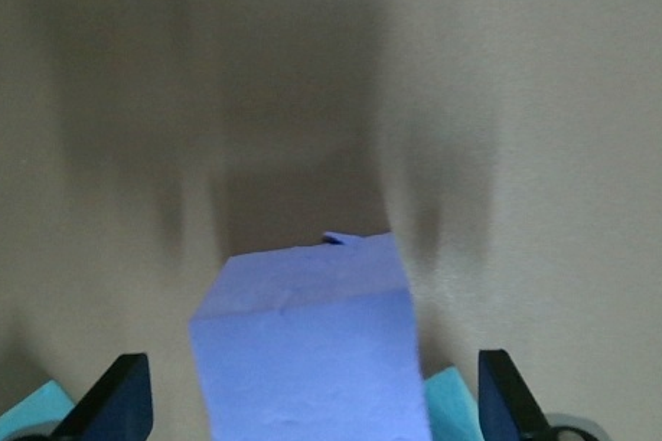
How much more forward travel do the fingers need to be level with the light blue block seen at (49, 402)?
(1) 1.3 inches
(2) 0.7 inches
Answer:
1
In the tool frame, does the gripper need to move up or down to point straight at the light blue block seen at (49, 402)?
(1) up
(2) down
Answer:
2
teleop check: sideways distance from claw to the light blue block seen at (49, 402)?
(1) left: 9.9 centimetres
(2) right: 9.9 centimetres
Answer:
1
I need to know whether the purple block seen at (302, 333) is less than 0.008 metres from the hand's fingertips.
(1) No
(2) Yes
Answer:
1
